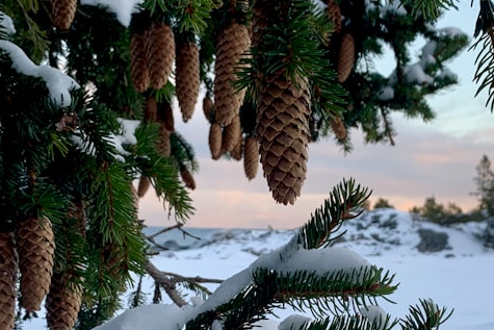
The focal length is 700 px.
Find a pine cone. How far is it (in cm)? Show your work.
Location: (284, 136)
Opposite edges: (281, 73), (285, 203)
Span in the image = √((285 − 281)² + (203 − 73)²) = 130 px
Real span ≈ 10.7 cm
Depth = focal length × real span / span in the image = 700 × 10.7 / 130 = 57.6 cm
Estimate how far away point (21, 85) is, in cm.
81.6
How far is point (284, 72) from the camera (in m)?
0.58
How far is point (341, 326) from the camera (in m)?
0.60
